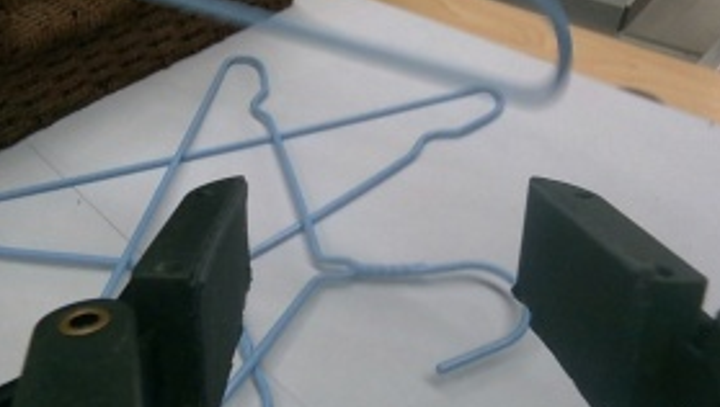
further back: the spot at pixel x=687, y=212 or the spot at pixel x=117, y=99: the spot at pixel x=117, y=99
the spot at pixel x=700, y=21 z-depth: 1653 mm
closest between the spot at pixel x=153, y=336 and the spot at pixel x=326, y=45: the spot at pixel x=153, y=336
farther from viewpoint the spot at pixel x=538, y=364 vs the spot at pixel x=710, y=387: the spot at pixel x=538, y=364
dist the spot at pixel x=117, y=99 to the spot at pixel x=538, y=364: 320 mm
